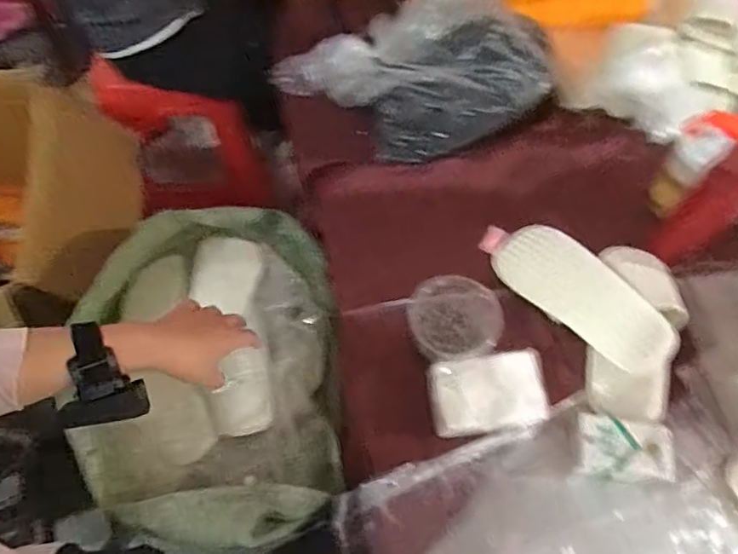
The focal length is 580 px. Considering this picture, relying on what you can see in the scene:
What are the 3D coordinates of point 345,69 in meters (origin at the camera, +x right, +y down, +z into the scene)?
(-0.037, -0.331, 0.920)

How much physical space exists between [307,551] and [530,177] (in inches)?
33.86

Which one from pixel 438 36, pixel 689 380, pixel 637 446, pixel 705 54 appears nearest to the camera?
pixel 637 446

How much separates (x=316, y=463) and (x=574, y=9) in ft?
2.986

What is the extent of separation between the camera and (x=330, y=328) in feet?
2.719

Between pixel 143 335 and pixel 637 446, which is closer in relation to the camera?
pixel 143 335

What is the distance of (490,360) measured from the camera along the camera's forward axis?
71.4 centimetres

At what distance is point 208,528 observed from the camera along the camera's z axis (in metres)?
0.650

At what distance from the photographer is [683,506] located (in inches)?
25.92

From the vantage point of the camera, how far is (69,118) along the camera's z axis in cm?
104.6

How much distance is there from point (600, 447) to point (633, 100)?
614mm

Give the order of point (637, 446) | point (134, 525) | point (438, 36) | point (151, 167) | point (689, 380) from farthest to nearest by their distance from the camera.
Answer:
point (151, 167) → point (438, 36) → point (689, 380) → point (637, 446) → point (134, 525)

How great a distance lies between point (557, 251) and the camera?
79.9 centimetres

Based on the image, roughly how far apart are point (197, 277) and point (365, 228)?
0.935 ft

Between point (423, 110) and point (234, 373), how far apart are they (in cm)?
48.2

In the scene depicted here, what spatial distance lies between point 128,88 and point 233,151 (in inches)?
18.63

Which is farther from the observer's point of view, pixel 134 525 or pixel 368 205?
pixel 368 205

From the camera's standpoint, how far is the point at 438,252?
3.233ft

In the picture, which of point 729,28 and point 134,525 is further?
point 729,28

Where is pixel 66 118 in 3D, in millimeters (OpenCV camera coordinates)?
(-539, -282, 1045)

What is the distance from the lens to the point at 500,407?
26.98 inches

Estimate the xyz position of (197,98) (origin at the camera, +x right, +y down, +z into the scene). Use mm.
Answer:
(-347, -363, 1183)

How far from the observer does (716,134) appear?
72.1cm
